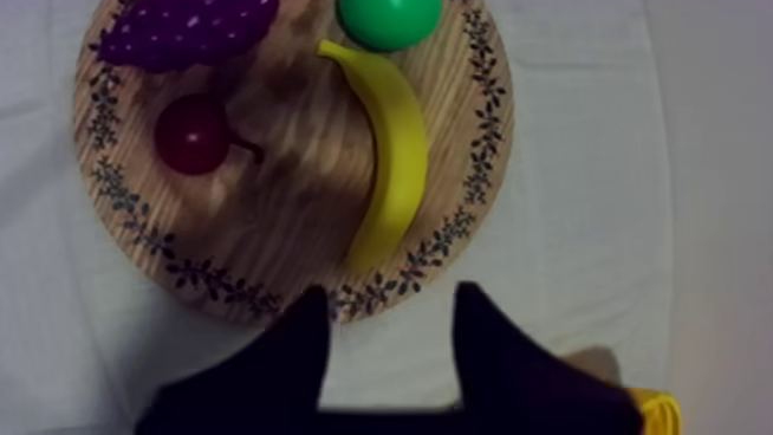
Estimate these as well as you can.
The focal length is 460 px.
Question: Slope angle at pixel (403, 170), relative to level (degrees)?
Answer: 9 degrees

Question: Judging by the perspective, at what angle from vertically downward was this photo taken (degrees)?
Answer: 20 degrees

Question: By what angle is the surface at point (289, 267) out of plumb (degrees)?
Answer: 81 degrees

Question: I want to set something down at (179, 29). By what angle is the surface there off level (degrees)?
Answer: 16 degrees

